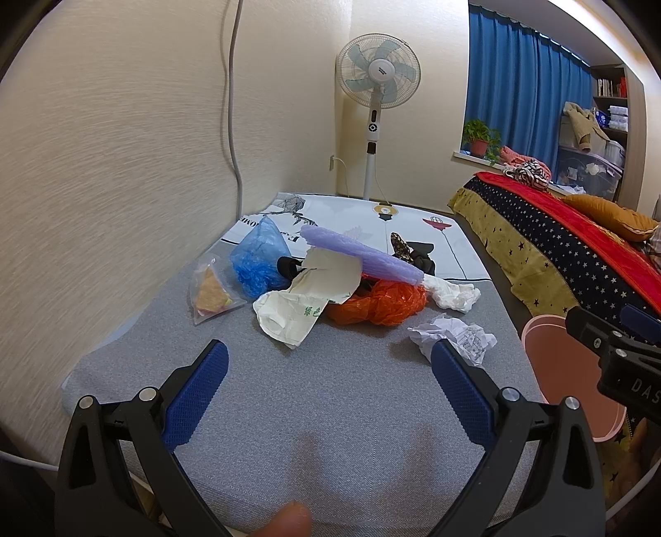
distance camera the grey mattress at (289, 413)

It's roughly 18.1 cm from the lens.

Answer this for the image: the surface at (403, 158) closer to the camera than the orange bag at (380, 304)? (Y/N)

N

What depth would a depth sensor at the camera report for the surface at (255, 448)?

The depth is 15.0 cm.

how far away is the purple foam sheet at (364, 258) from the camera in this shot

I'd estimate 26.3 cm.

